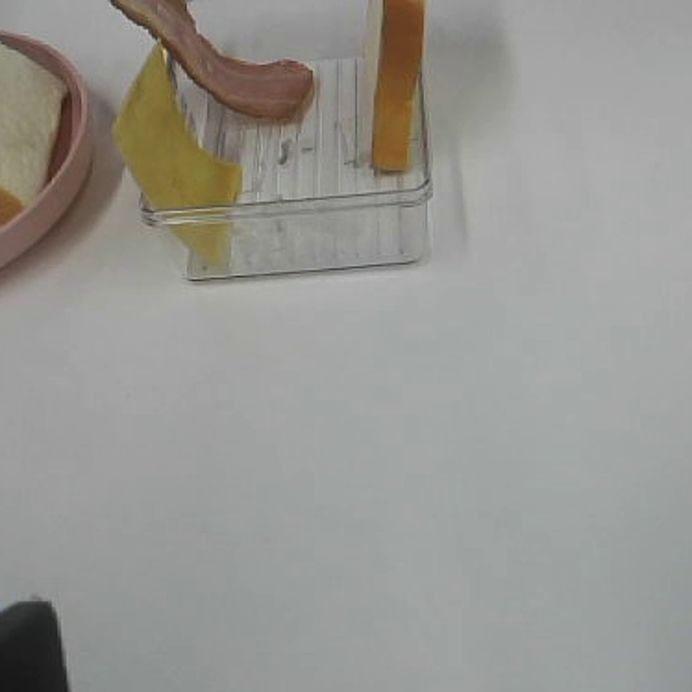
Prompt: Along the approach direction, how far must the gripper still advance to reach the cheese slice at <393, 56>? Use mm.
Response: 360 mm

